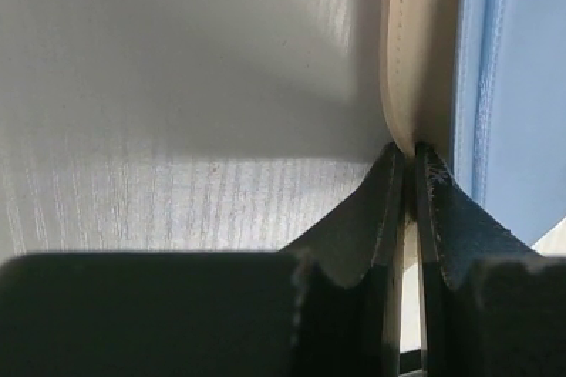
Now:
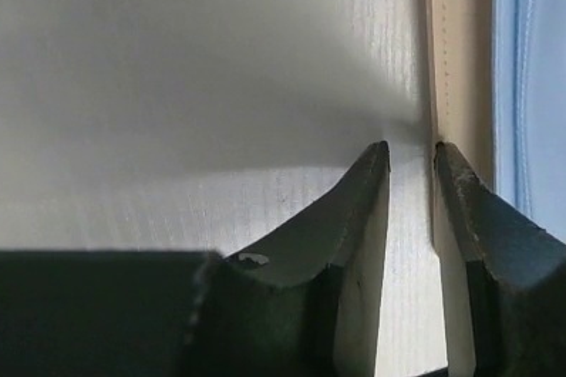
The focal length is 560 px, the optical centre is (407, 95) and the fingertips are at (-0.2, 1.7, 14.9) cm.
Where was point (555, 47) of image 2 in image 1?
[525, 49]
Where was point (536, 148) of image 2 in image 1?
[497, 152]
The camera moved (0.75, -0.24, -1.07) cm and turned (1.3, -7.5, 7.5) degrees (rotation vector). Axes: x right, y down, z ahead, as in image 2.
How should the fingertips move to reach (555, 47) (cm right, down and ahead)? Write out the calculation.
Match in image 1: (525, 49)
Lens distortion: small
Without the rotation = (525, 49) rotated by (-1.3, 7.5, -7.5) degrees = (597, 40)
Shift in x = 597 - 555 = 42 px
Pixels from centre = 597 - 407 = 190 px
Depth = (focal length * move right - pixels from centre * move ahead) / shift = (560 * 0.75 - 190 * (-1.07)) / 42 = (420 - (-203.3)) / 42 = 623.3 / 42 = 14.8 cm
Right of the camera = (x - centre x) * depth / focal length = (555 - 407) * 14.8 / 560 = 3.9 cm
Down from the camera = (y - centre y) * depth / focal length = (47 - 95) * 14.8 / 560 = -1.3 cm
From the fingertips = (right, down, depth) - fingertips = (3.9, -1.3, 14.8) - (-0.2, 1.7, 14.9) = (4.1, -3.0, -0.1) cm
Between the fingers? no
